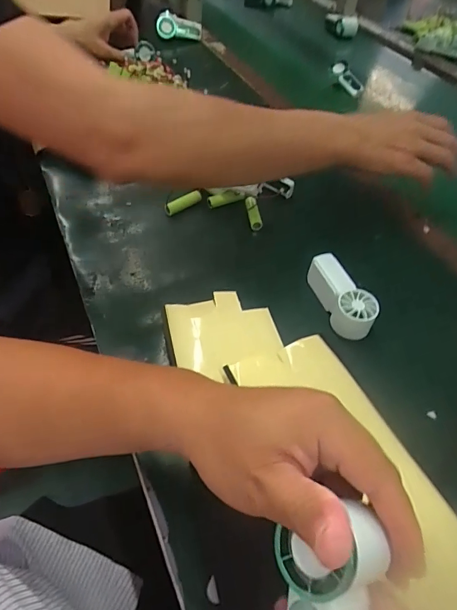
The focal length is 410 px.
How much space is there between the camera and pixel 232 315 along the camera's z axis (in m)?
0.42

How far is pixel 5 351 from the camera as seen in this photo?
0.955 ft

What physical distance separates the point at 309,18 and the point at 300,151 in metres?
0.92

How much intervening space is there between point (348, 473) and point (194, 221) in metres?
0.38

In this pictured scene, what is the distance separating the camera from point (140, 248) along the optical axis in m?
0.47

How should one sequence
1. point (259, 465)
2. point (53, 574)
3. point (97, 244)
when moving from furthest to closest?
1. point (97, 244)
2. point (53, 574)
3. point (259, 465)

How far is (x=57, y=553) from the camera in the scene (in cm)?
39.2

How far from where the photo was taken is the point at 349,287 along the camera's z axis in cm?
41.4

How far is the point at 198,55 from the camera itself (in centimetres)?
92.0

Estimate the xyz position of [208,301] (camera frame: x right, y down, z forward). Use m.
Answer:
(-0.021, -0.003, 0.430)

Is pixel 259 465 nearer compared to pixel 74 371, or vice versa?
pixel 259 465

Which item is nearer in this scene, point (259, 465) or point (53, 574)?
point (259, 465)

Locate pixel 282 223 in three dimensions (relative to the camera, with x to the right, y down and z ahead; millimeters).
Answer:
(70, -104, 530)

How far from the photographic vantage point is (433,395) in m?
0.39

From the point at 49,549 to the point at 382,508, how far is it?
0.34 metres

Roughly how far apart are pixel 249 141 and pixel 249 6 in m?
1.11

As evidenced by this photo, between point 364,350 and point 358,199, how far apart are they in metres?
0.23

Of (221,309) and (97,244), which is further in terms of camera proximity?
(97,244)

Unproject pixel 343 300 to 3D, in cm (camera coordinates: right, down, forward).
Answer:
(11.1, -0.4, 39.9)

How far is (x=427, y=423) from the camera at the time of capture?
0.38 meters

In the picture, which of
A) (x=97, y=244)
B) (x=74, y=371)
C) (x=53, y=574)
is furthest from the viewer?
(x=97, y=244)

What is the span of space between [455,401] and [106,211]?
43.8cm

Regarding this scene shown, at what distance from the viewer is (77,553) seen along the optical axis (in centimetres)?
39.7
